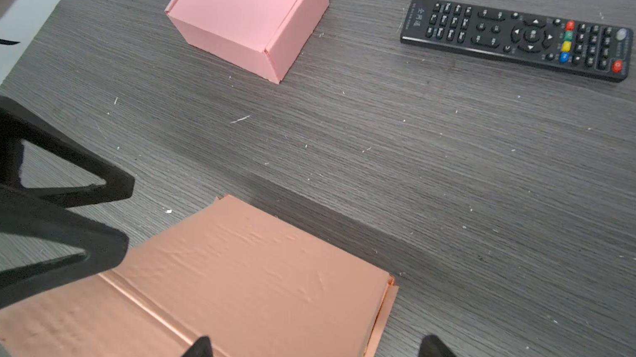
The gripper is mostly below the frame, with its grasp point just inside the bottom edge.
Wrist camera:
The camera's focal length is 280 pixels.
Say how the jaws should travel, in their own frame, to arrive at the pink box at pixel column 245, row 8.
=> 0.070 metres left, 0.113 metres up, 0.274 metres forward
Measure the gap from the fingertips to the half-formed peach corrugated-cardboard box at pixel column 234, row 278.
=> around 0.080 metres
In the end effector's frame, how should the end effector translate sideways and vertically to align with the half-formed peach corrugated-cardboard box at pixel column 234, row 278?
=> 0.046 metres left, 0.026 metres down
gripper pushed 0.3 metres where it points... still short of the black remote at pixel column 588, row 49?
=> nope
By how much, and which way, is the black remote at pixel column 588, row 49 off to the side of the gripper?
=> 0.216 metres right
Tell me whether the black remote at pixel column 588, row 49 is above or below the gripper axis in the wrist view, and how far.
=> 0.081 metres up
